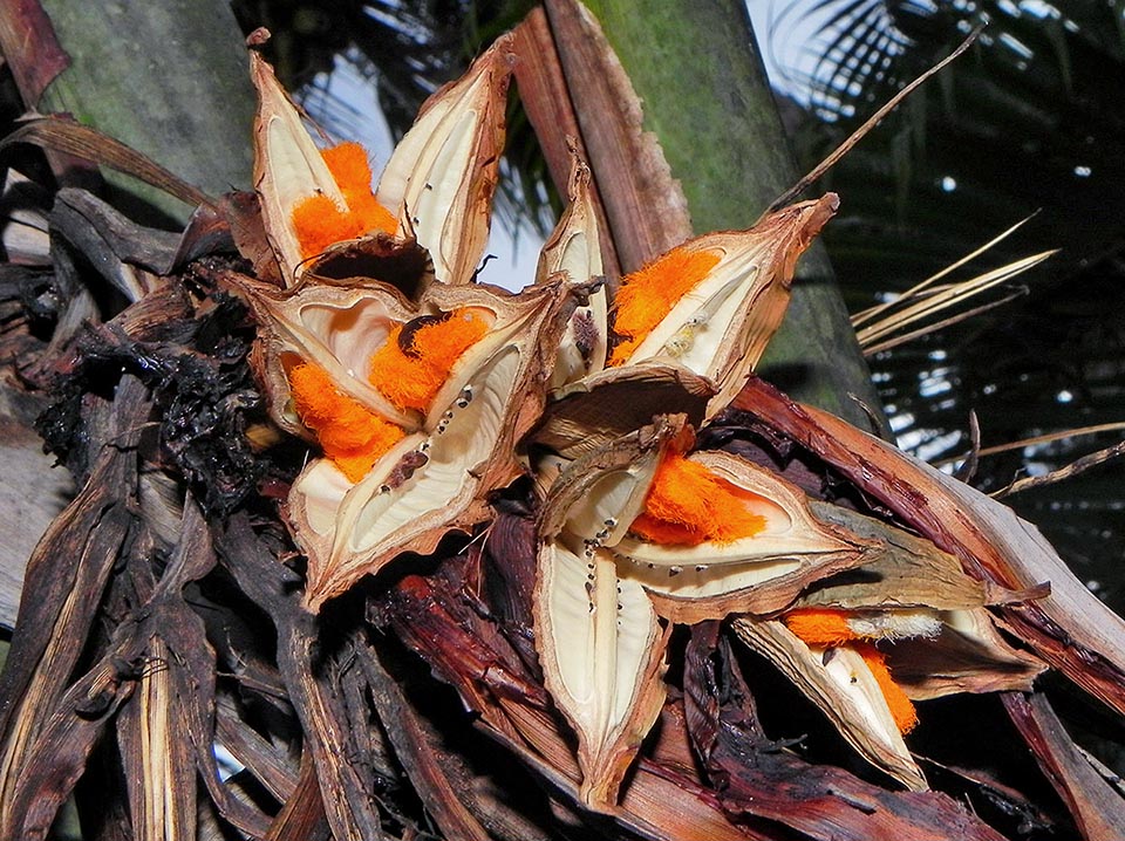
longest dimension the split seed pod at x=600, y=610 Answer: ~7.9 cm.
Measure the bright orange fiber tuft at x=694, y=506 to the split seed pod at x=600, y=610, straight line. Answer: ~3.2 cm.
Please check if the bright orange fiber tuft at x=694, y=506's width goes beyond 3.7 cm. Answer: No.
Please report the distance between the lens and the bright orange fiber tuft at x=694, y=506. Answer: ~38.8 cm.
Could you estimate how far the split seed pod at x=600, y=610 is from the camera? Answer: ~38.9 cm.
